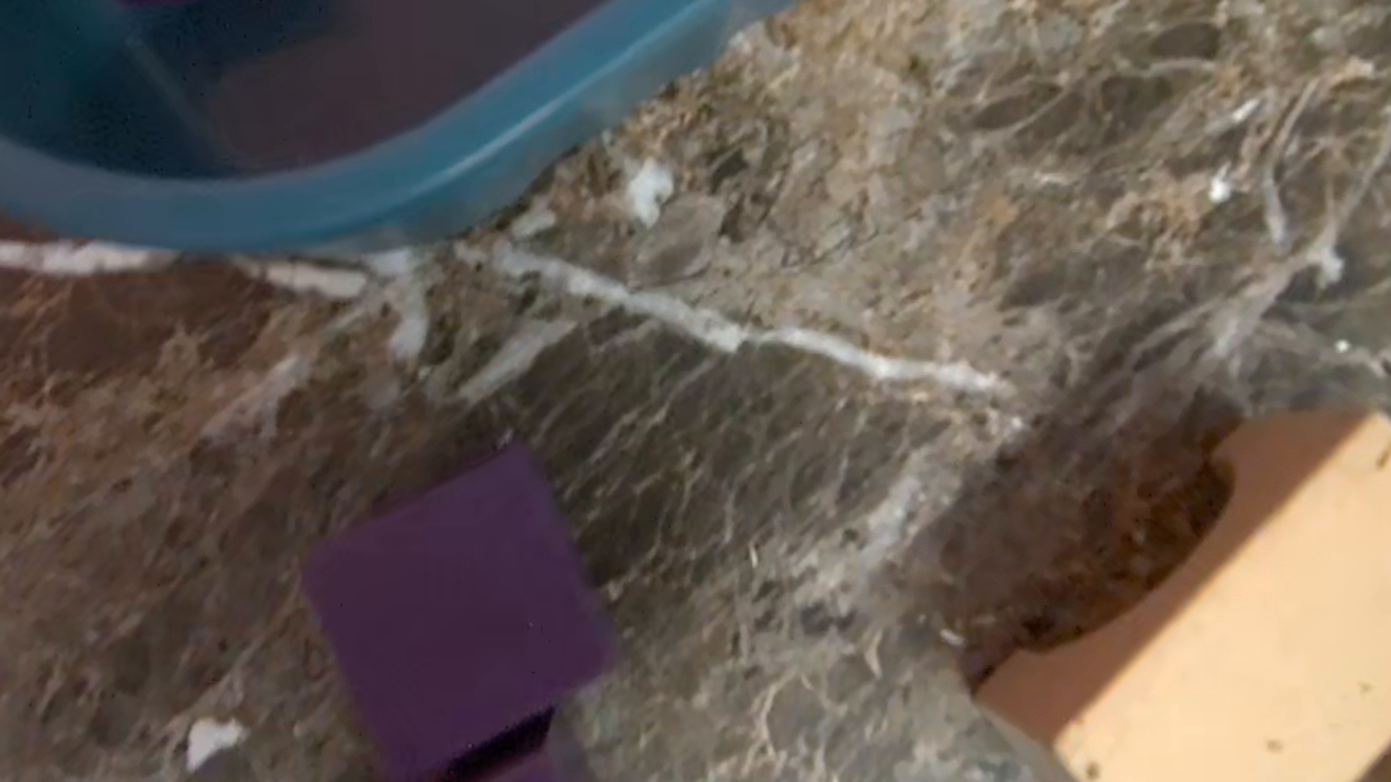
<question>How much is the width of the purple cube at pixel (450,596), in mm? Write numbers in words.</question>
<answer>Thirty-one millimetres</answer>
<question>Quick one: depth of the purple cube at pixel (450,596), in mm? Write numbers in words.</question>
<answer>One hundred thirty millimetres</answer>
